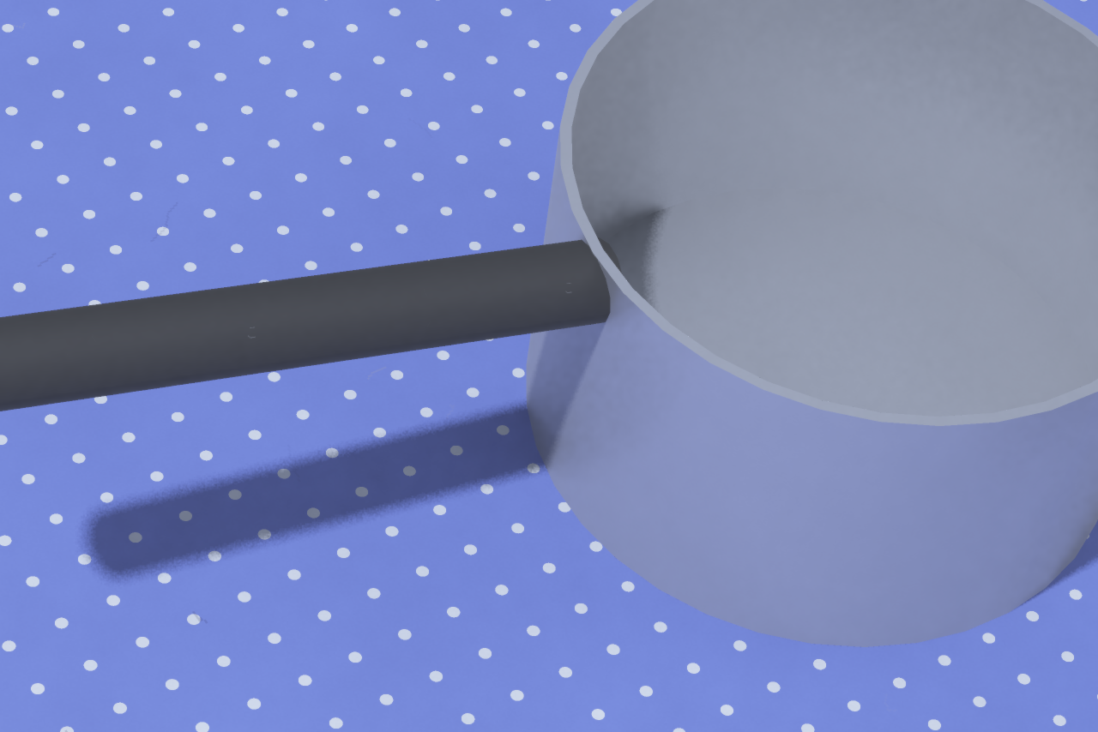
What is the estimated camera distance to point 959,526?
933 mm

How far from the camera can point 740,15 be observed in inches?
39.82

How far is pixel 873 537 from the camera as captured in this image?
93.2 cm

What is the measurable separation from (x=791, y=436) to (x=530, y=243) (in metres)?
0.165

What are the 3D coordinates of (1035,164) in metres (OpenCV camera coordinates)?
(0.137, -0.057, 1.032)

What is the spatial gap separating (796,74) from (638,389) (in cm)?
14.7

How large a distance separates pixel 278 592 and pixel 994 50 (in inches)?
9.84

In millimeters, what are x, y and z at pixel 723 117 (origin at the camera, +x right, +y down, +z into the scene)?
(49, -71, 1041)

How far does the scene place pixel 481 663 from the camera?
37.43 inches

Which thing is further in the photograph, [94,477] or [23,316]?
[94,477]

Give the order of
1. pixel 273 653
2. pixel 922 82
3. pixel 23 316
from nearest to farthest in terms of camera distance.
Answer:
1. pixel 23 316
2. pixel 273 653
3. pixel 922 82

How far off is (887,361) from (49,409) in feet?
0.766

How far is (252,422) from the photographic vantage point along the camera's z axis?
3.259 ft

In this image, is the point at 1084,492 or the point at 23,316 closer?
the point at 23,316

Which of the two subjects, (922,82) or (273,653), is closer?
(273,653)

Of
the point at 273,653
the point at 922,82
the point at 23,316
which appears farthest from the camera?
the point at 922,82

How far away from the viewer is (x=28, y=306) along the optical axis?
1010 millimetres

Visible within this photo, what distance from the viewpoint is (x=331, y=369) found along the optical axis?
3.311 feet

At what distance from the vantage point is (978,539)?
94.1 cm

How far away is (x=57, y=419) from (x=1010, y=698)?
26.4 centimetres

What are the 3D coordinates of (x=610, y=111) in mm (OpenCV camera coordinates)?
(17, -69, 999)

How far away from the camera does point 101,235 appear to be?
103.1cm
